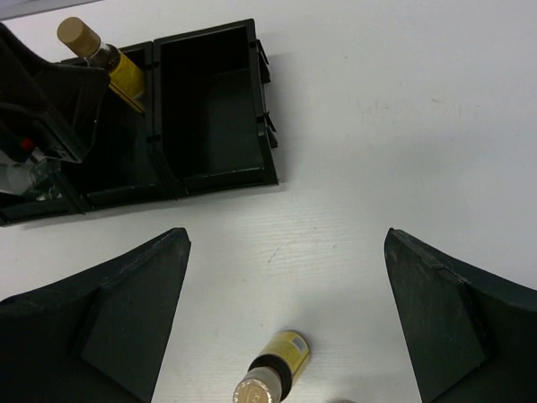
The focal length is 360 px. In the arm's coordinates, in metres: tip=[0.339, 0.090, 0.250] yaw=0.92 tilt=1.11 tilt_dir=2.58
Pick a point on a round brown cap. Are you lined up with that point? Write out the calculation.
Round brown cap: pixel (74, 32)
Spot straight below the gripper: (326, 259)
Error right in the image ≈ -0.218 m
Error up in the image ≈ 0.204 m
Image right, in the arm's axes = (cos(yaw), sin(yaw)) = (cos(0.92), sin(0.92)) = (0.606, 0.796)
Image up, in the arm's axes = (-sin(yaw), cos(yaw)) = (-0.796, 0.606)
Move = error right × image right + error up × image up = -0.218 × (0.606, 0.796) + 0.204 × (-0.796, 0.606) = (-0.294, -0.050) m
New position = tip + move = (0.339, 0.090) + (-0.294, -0.050) = (0.045, 0.040) m
Distance to move = √((-0.294)² + (-0.050)²) = 0.298 m
Lined up (within 0.02 m)? 0.298 ≥ 0.02, so no
